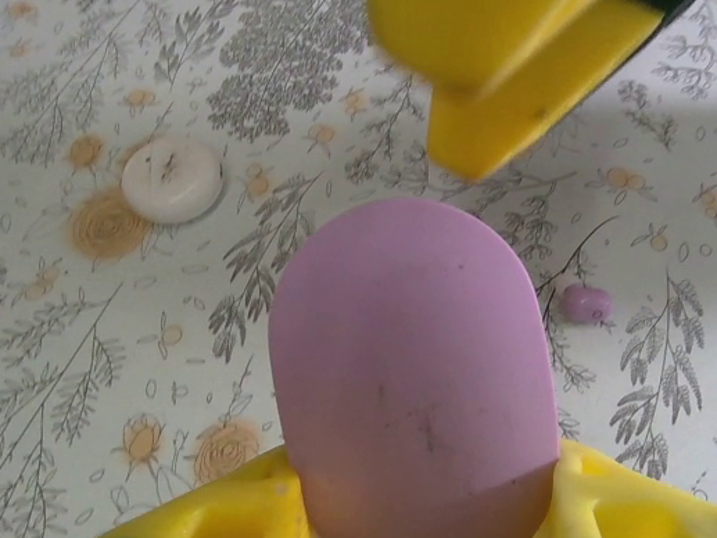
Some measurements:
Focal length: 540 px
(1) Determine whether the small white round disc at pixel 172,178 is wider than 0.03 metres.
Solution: yes
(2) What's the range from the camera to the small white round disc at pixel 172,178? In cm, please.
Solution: 26.7 centimetres
